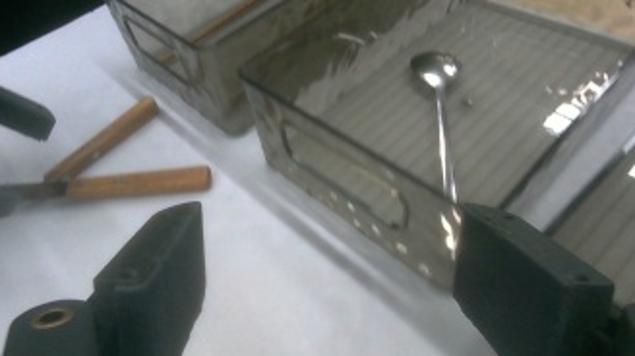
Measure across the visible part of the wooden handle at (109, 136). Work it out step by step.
True size ~ 9.4 cm
Edges: (52, 181), (155, 102)
Apparent size = sqrt((155 - 52)**2 + (181 - 102)**2) = 130 px
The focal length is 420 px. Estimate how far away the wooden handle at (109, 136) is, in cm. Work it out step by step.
Distance = focal length * true size / apparent size = 420 * 9.4 / 130 = 30.4 cm
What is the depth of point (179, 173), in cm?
28.1
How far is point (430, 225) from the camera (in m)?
0.18
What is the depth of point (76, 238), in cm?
27.4
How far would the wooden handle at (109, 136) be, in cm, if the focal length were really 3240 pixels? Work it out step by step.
Distance = focal length * true size / apparent size = 3240 * 9.4 / 130 = 234.3 cm
